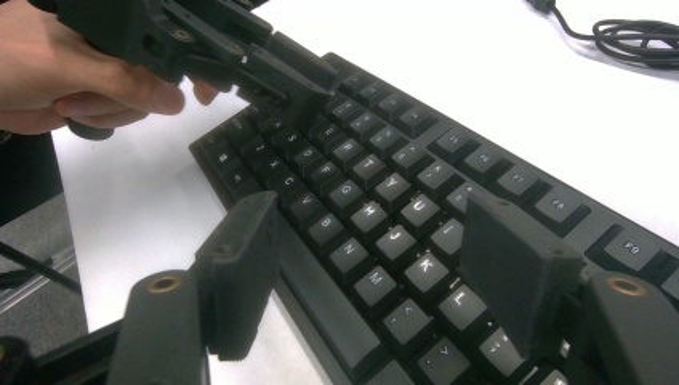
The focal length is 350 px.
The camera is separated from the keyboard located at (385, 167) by 7.0 in.
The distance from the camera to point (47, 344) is 37.4 in.
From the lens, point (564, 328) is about 2.7 in away.
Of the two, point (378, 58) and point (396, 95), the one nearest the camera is point (396, 95).
